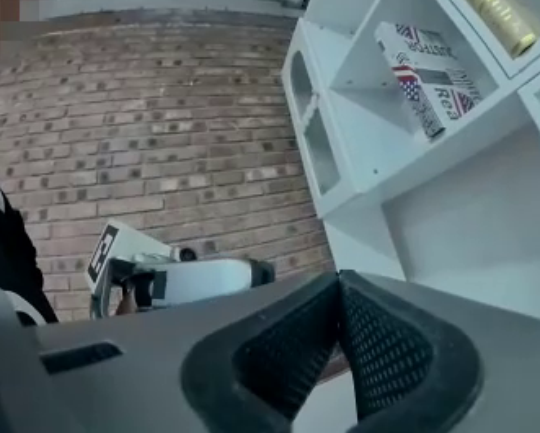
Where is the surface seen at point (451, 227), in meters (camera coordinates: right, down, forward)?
(0.527, 0.061, 0.618)

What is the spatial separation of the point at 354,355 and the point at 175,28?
148.0 centimetres

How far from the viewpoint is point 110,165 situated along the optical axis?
0.881 m

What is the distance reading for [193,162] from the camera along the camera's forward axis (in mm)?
937

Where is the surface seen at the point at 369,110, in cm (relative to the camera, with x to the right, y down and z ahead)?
(27.7, -29.8, 61.6)

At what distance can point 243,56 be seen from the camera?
108.1cm

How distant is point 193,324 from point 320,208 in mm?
740

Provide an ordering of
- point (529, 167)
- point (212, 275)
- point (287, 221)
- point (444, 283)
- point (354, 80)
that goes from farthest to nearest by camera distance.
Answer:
point (287, 221), point (444, 283), point (354, 80), point (529, 167), point (212, 275)

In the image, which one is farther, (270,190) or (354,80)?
(270,190)

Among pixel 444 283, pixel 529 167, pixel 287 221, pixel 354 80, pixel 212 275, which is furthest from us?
pixel 287 221

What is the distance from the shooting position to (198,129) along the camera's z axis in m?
0.965

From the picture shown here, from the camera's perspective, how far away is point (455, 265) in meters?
0.629

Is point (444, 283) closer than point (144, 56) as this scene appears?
Yes

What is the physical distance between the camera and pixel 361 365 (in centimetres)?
9.4

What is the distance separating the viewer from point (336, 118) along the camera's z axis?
0.591 m

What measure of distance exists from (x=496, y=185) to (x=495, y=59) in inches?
16.07

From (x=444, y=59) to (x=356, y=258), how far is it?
2.144ft

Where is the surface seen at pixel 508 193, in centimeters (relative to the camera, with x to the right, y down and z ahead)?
(55.7, -2.1, 41.8)

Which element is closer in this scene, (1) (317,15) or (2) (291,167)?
(1) (317,15)

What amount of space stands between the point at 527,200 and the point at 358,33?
565 mm

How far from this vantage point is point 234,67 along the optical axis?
105.6 cm

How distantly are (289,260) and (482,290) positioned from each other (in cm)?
63.3

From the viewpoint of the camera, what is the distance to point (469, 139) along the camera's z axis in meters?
0.324
